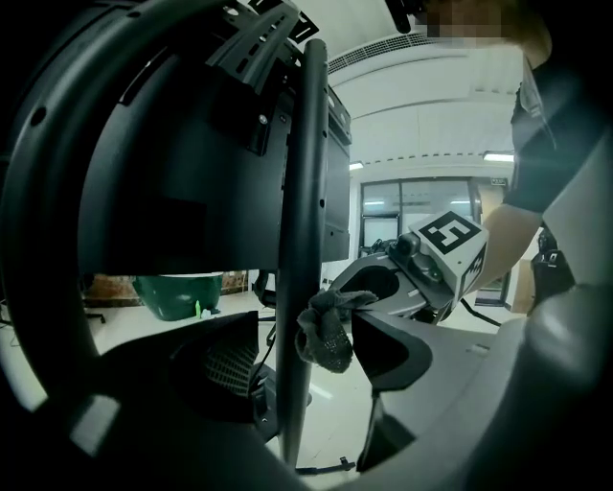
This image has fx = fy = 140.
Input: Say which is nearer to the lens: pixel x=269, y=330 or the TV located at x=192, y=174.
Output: The TV located at x=192, y=174.
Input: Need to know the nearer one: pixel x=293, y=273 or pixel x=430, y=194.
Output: Pixel x=293, y=273.
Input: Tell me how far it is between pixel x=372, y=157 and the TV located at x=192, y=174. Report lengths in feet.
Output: Around 11.9 feet.
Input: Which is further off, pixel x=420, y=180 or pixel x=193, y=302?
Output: Pixel x=420, y=180.
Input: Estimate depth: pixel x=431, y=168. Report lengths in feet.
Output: Around 7.8 feet.
